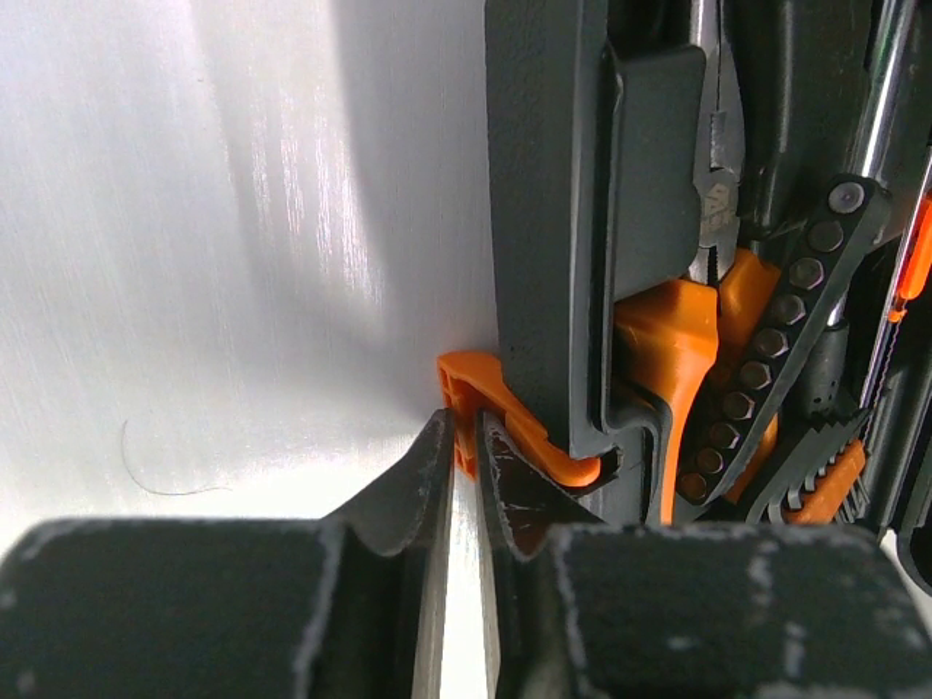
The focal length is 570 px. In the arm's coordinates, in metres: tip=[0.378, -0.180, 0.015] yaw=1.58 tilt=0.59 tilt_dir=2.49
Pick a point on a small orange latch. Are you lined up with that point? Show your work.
Small orange latch: at (504, 391)
Going straight down, the gripper lands at: (452, 407)
Gap right in the image ≈ 0.005 m
Gap up in the image ≈ 0.015 m
Image right, in the arm's axes = (cos(yaw), sin(yaw)) = (cos(1.58), sin(1.58)) = (-0.009, 1.000)
Image up, in the arm's axes = (-sin(yaw), cos(yaw)) = (-1.000, -0.009)
Move = gap right * image right + gap up * image up = 0.005 * (-0.009, 1.000) + 0.015 * (-1.000, -0.009) = (-0.015, 0.005) m
Target = tip + move = (0.378, -0.180) + (-0.015, 0.005) = (0.363, -0.175) m
Distance to move = sqrt((-0.015)^2 + 0.005^2) = 0.016 m
Lined up (within 0.02 m)? 0.016 < 0.02, so yes
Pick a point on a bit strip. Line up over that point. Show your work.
Bit strip: at (790, 332)
Going straight down, the gripper lands at: (452, 407)
Gap right in the image ≈ 0.070 m
Gap up in the image ≈ 0.026 m
Image right, in the arm's axes = (cos(yaw), sin(yaw)) = (cos(1.58), sin(1.58)) = (-0.009, 1.000)
Image up, in the arm's axes = (-sin(yaw), cos(yaw)) = (-1.000, -0.009)
Move = gap right * image right + gap up * image up = 0.070 * (-0.009, 1.000) + 0.026 * (-1.000, -0.009) = (-0.027, 0.070) m
Target = tip + move = (0.378, -0.180) + (-0.027, 0.070) = (0.351, -0.110) m
Distance to move = sqrt((-0.027)^2 + 0.070^2) = 0.075 m
Lined up before the move (within 0.02 m)? 0.075 >= 0.02, so no
